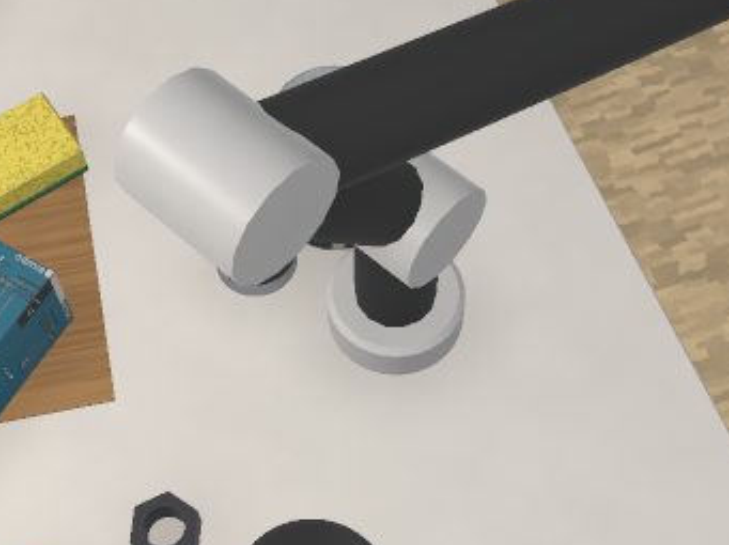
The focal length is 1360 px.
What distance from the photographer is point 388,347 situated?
83.2 centimetres

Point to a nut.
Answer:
(152, 516)

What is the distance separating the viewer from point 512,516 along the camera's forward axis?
0.818 meters

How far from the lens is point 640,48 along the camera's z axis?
675 mm

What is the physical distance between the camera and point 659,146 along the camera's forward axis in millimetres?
2034

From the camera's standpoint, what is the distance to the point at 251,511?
0.819 m
